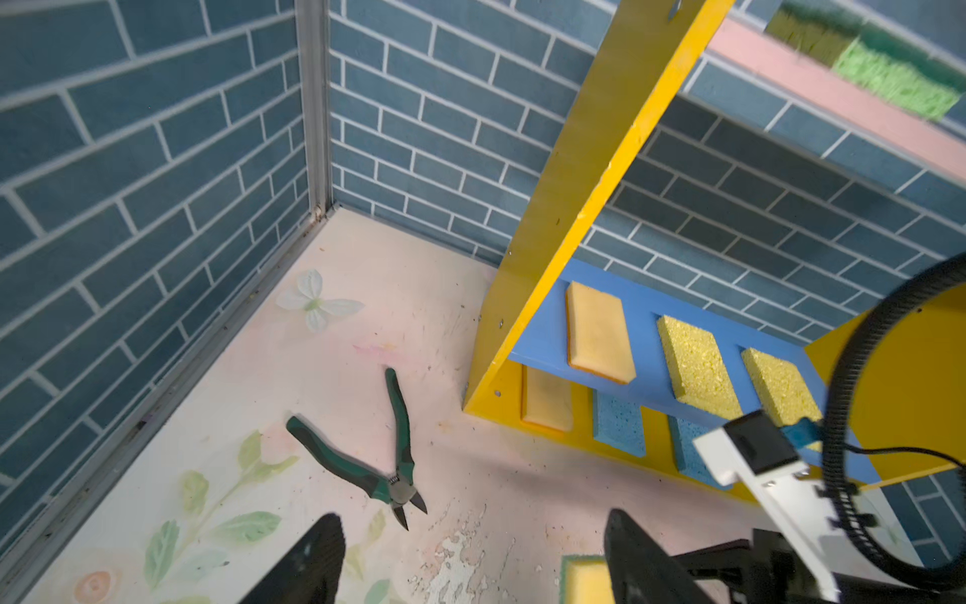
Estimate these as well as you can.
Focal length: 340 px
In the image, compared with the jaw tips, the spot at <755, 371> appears higher.
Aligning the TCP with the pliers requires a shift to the left.
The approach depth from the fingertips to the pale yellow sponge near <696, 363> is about 29.1 cm.
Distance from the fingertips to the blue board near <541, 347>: 29.6 cm.
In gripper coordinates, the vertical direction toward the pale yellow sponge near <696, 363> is down.
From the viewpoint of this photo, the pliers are 37.2 cm away.
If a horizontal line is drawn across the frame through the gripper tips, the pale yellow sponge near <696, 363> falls above it.
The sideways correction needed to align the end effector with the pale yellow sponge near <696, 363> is 28.4 cm right.
